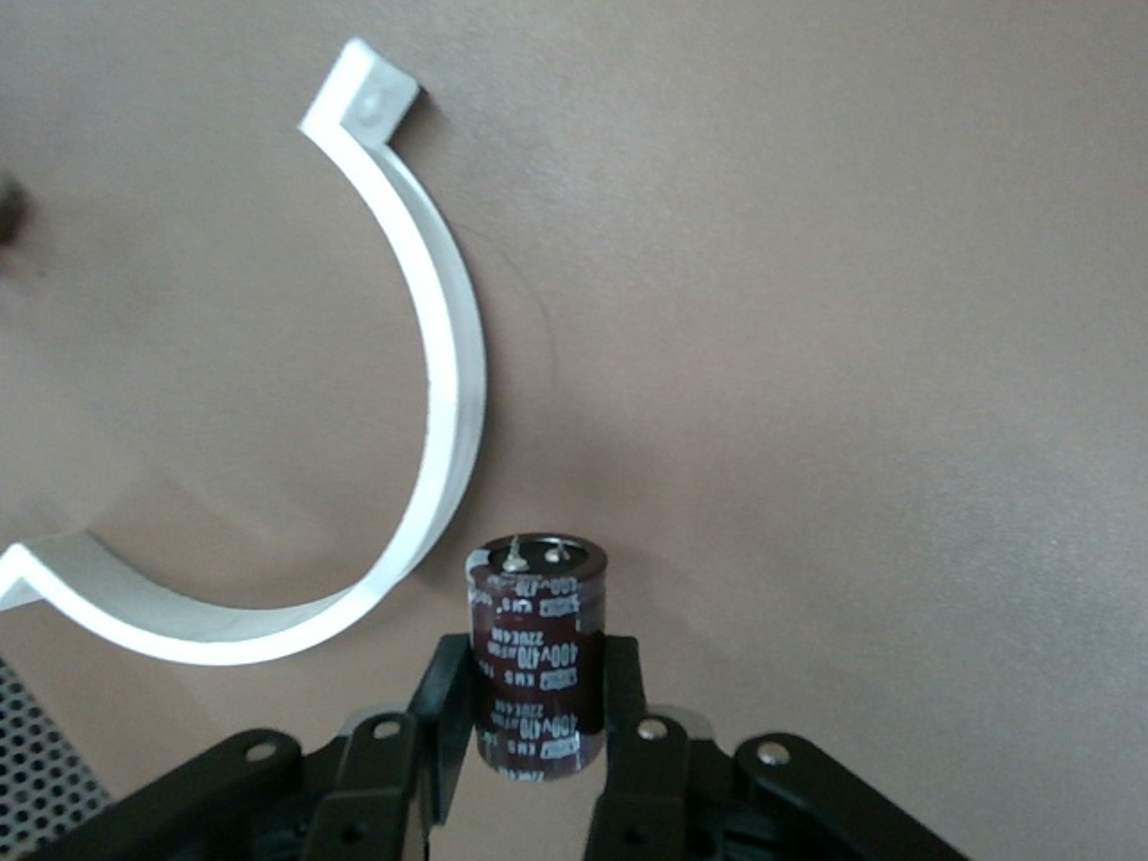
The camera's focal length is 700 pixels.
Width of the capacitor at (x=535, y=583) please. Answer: 2.7 cm.
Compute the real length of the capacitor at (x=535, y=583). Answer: 5.2 cm.
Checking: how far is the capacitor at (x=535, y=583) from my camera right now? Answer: 13.9 cm.
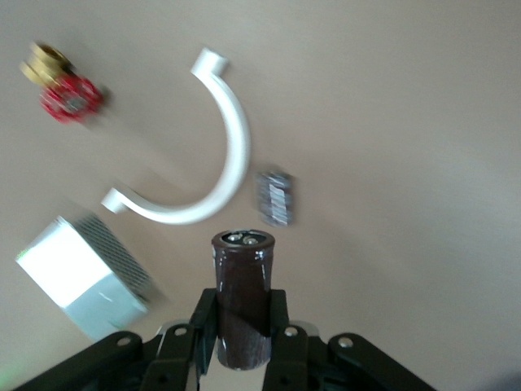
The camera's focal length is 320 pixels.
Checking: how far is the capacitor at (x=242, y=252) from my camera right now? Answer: 14.5 cm.
